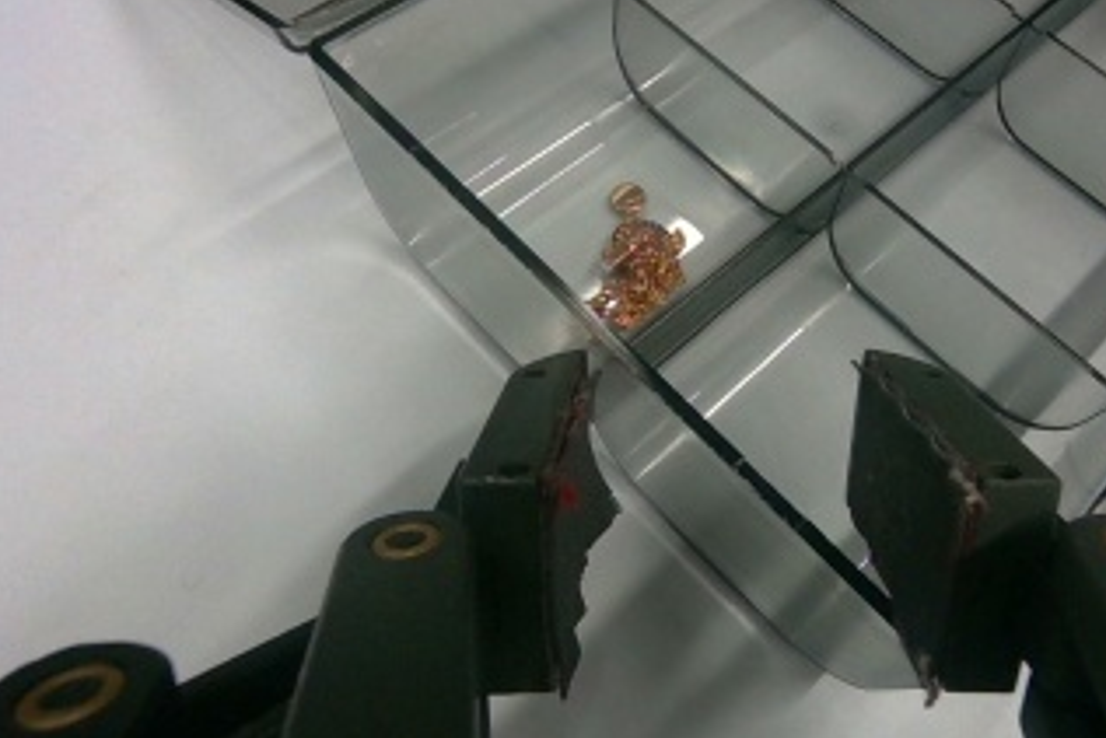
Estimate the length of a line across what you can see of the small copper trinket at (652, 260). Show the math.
Actual size ≈ 1.6 cm
Edge pixels: (603, 251), (682, 266)
Apparent size = sqrt((682 - 603)^2 + (266 - 251)^2) = 80 px
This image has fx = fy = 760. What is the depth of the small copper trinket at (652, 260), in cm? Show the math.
Depth = focal length * actual size / apparent size = 760 * 1.6 / 80 = 15.2 cm
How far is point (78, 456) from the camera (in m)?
0.129
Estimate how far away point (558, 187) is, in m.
0.157
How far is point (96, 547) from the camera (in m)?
0.123
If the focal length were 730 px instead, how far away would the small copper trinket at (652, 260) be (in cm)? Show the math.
Depth = focal length * actual size / apparent size = 730 * 1.6 / 80 = 14.6 cm
